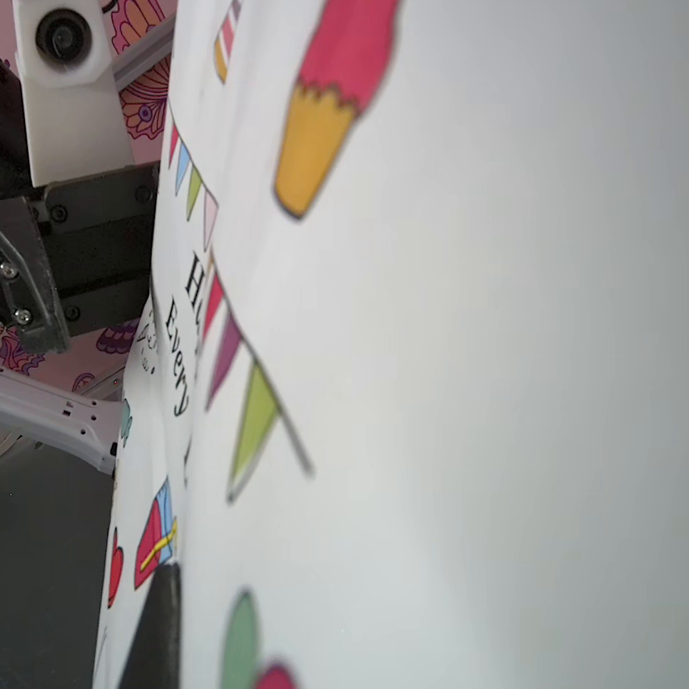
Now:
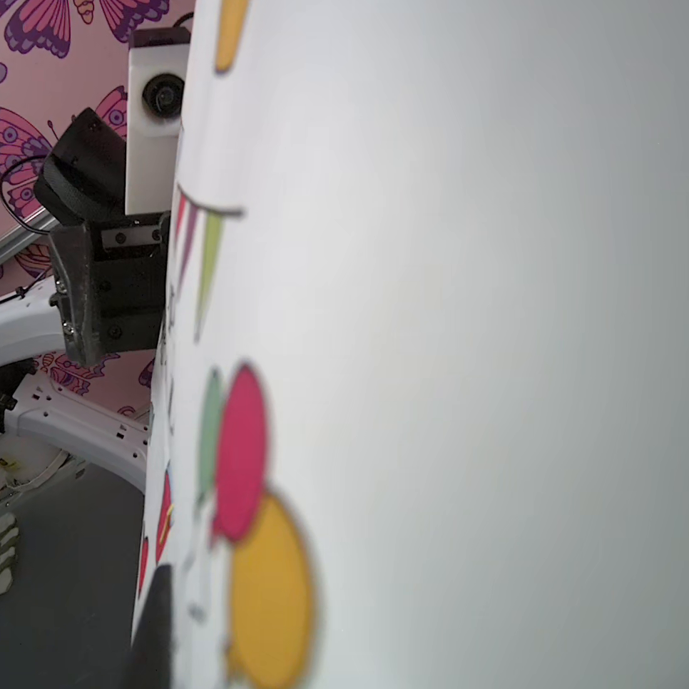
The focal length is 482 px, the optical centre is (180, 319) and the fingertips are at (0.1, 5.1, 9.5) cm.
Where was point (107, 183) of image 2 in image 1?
[14, 144]
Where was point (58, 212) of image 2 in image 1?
out of view
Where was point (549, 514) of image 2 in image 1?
out of view
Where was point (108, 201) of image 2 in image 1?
[14, 165]
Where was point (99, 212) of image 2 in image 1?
[5, 178]
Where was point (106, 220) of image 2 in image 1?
[26, 188]
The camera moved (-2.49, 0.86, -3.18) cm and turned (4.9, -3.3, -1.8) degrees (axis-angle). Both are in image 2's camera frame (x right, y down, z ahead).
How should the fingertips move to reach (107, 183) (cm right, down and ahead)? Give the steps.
Same point in image 1: (14, 144)
Lens distortion: small
With the camera's turn undone = (14, 144) rotated by (-4.9, 3.3, 1.8) degrees = (53, 188)
Shift in x = 53 - 107 = -54 px
Pixels from centre = 53 - 180 = -127 px
Depth = (focal length * move right - pixels from centre * move ahead) / shift = (482 * (-2.49) - (-127) * (-3.18)) / (-54) = (-1200.18 - 403.86) / (-54) = -1604.04 / (-54) = 29.7 cm
Right of the camera ≈ -4.5 cm
Down from the camera ≈ -7.8 cm
From the fingertips = (right, down, depth) - fingertips = (-4.5, -7.8, 29.7) - (0.1, 5.1, 9.5) = (-4.6, -12.9, 20.2) cm
Between the fingers? no
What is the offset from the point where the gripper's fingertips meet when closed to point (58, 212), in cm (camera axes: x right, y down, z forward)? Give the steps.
Same point in image 1: out of view, so can't triangulate
Estimated depth ≈ 32.0 cm
Right of the camera ≈ -8.1 cm
Down from the camera ≈ -6.6 cm
From the fingertips = (right, down, depth) - fingertips = (-8.1, -6.6, 32.0) - (0.1, 5.1, 9.5) = (-8.2, -11.7, 22.5) cm
Between the fingers? no
